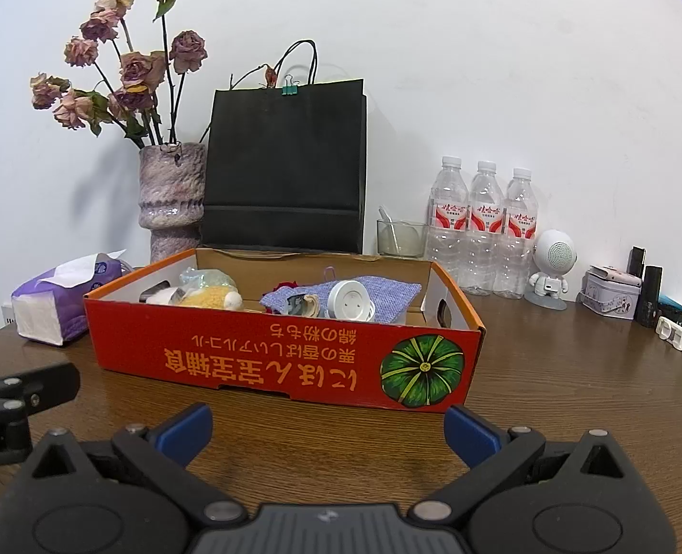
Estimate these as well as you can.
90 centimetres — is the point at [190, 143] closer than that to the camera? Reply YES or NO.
YES

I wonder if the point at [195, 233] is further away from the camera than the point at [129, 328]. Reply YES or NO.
YES

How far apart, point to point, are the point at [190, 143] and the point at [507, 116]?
55.3 centimetres

